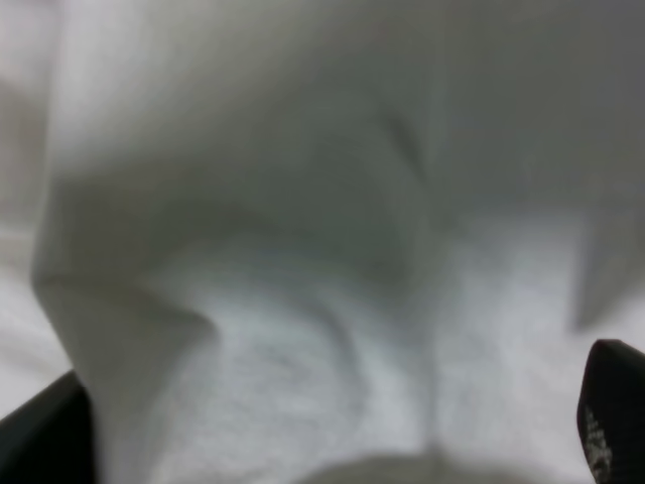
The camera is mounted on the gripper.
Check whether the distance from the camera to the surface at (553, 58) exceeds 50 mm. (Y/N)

Y.

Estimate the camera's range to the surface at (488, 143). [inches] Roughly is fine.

5 in from the camera.

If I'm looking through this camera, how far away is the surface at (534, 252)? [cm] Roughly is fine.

The surface at (534, 252) sits about 12 cm away.

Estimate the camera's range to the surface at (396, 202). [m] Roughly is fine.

Close to 0.12 m.

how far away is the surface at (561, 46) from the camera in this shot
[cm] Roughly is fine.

Around 11 cm.

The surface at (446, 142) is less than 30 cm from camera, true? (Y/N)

Y.

